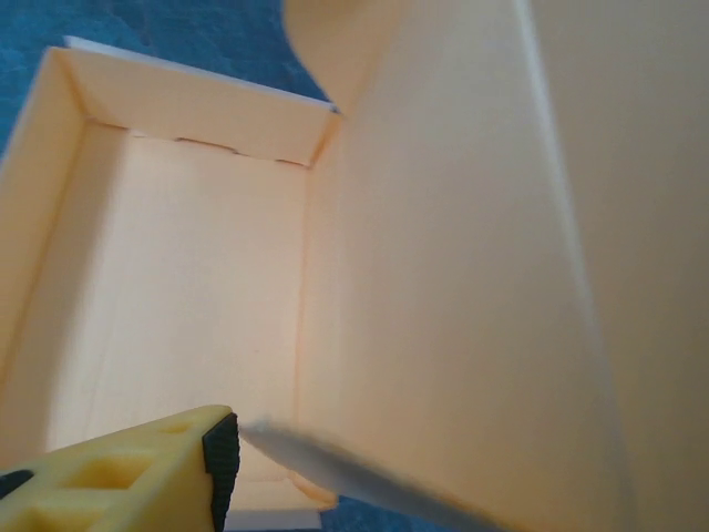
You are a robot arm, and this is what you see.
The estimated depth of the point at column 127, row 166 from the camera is 19.6 cm.
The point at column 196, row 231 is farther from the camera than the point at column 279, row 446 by 3.4 cm.
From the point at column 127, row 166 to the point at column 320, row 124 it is 9.0 cm.
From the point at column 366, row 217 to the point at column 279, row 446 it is 9.1 cm.
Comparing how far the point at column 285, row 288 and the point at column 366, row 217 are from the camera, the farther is the point at column 285, row 288.
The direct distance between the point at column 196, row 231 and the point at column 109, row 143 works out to 5.7 cm.
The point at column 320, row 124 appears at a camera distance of 19.5 cm.
